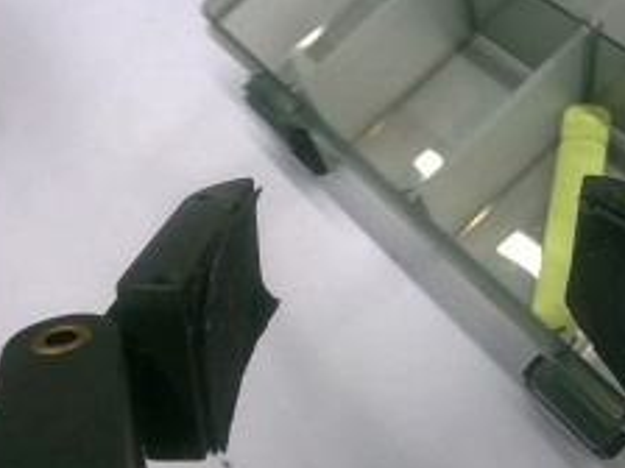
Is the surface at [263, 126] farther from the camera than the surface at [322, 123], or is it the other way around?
The surface at [263, 126]

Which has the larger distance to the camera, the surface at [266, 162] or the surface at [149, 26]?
The surface at [149, 26]

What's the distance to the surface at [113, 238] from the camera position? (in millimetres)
229 millimeters

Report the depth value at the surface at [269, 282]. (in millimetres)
200 millimeters

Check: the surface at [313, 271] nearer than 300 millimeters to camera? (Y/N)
Y

